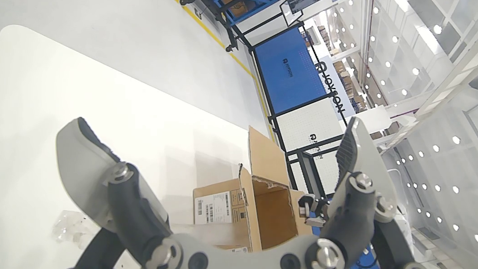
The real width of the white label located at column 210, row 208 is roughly 5.8 cm.
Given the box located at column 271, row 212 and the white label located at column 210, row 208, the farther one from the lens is the box.
